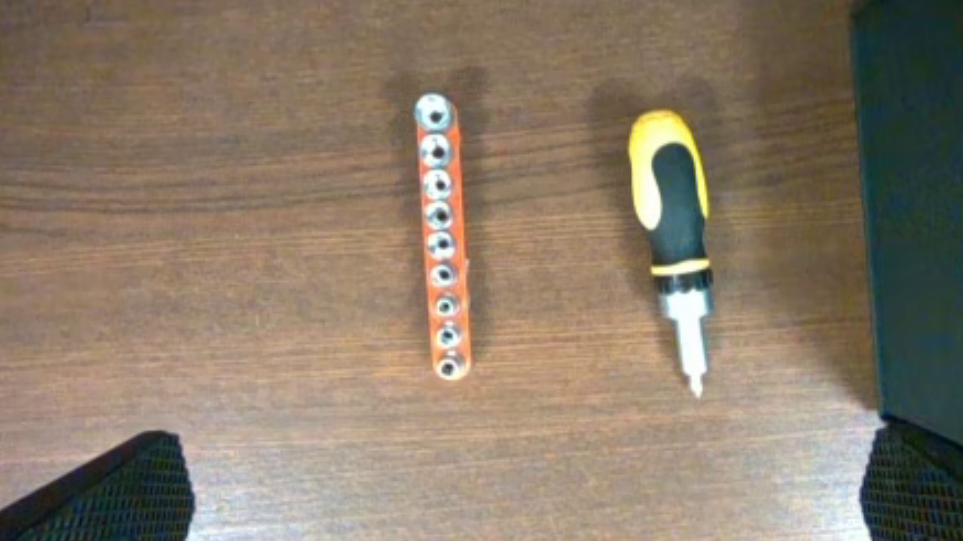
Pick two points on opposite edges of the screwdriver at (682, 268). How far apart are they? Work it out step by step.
Real size ~ 11.8 cm
Edges: (656, 110), (702, 385)
Apparent size = sqrt((702 - 656)**2 + (385 - 110)**2) = 279 px
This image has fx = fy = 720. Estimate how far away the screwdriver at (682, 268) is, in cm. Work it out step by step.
Depth = focal length * real size / apparent size = 720 * 11.8 / 279 = 30.5 cm
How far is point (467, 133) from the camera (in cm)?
32.1
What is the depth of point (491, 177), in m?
0.32
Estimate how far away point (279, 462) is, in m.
0.31
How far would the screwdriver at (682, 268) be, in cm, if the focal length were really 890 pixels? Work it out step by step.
Depth = focal length * real size / apparent size = 890 * 11.8 / 279 = 37.6 cm
